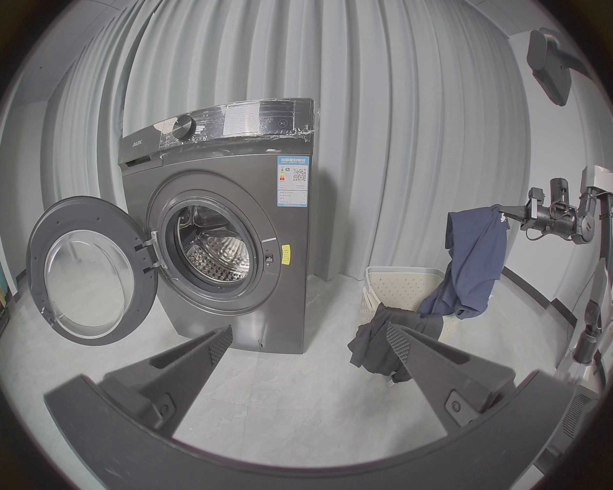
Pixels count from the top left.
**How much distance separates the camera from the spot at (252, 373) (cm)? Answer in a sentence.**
I'd estimate 53.8 centimeters.

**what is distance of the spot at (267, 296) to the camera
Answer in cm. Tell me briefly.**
Close to 49.0 centimeters.

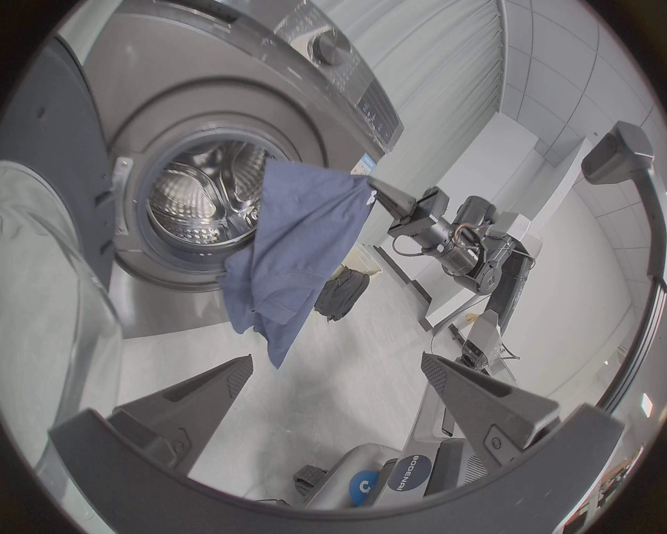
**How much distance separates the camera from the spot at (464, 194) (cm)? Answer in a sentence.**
I'd estimate 198.4 centimeters.

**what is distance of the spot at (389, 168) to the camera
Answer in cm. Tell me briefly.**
Close to 140.0 centimeters.

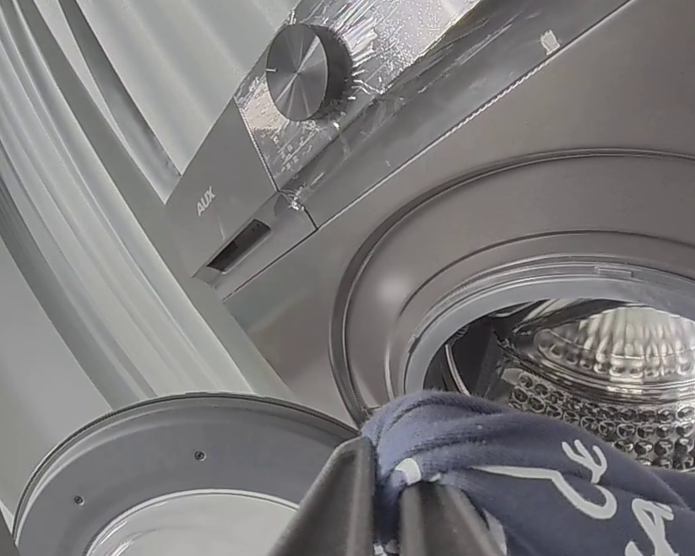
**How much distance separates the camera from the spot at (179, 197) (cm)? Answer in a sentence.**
I'd estimate 43.7 centimeters.

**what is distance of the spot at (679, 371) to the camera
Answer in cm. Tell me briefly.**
Close to 49.9 centimeters.

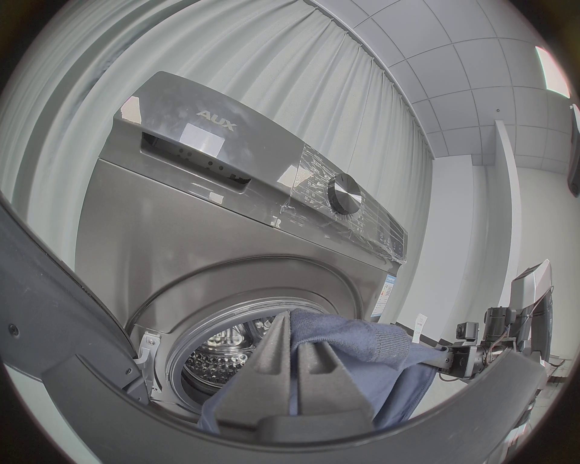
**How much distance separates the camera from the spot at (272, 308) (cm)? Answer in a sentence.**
I'd estimate 20.5 centimeters.

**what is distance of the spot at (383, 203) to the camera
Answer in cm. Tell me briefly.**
Close to 124.0 centimeters.

